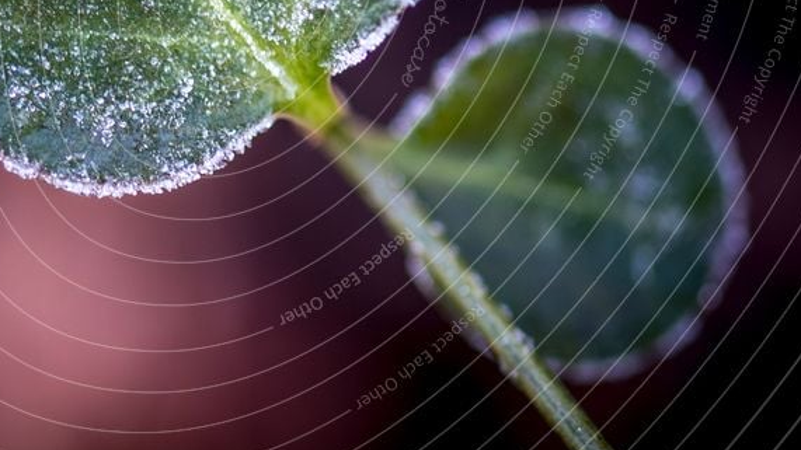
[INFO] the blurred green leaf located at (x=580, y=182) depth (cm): 4.8
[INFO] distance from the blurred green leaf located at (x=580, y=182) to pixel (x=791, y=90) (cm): 0.8
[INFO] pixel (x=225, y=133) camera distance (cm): 4.4
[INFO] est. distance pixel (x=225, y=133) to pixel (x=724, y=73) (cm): 1.8
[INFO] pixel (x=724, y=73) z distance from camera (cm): 4.8
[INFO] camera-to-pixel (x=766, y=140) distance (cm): 4.8
